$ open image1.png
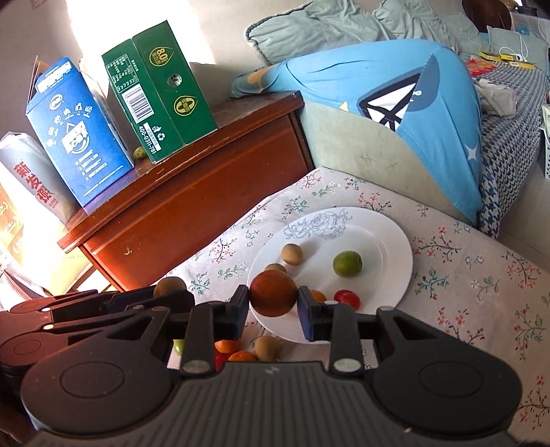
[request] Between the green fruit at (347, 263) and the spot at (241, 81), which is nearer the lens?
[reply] the green fruit at (347, 263)
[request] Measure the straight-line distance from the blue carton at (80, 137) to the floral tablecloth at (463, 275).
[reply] ~60.7 centimeters
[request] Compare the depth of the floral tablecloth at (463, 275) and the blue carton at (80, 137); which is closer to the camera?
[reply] the floral tablecloth
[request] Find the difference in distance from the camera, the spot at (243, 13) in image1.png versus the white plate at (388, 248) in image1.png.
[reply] ~33.3 centimeters
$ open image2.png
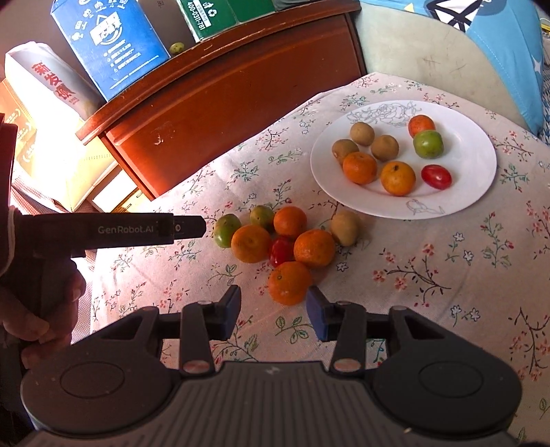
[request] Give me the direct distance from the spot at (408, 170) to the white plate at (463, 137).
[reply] ~10.7 centimeters
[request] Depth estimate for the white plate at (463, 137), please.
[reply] ~20.4 centimeters
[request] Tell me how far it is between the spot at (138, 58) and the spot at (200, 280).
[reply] ~37.4 centimeters
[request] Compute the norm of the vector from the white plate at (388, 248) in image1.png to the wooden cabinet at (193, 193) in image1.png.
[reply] ~30.9 centimeters
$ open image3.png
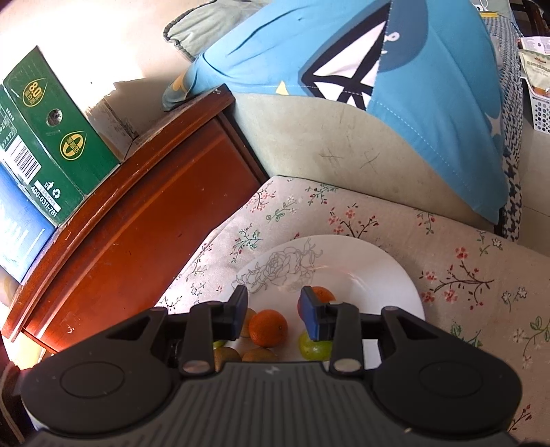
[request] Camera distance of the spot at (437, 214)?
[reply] ~19.4 centimeters
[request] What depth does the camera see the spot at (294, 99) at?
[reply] ~22.6 centimeters
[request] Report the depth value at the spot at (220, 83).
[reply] ~30.3 centimeters
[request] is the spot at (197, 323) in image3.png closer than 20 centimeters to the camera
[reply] yes
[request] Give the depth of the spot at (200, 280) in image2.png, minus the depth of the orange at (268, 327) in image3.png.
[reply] 5.0 centimeters
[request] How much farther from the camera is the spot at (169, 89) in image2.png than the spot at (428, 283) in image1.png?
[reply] 6.6 centimeters
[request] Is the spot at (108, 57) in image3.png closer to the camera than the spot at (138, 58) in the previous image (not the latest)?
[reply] no
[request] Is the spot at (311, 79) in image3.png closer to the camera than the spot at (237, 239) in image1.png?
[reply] yes
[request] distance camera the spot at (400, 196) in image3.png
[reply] ~22.1 centimeters
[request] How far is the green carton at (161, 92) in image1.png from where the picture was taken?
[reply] ~30.1 centimeters
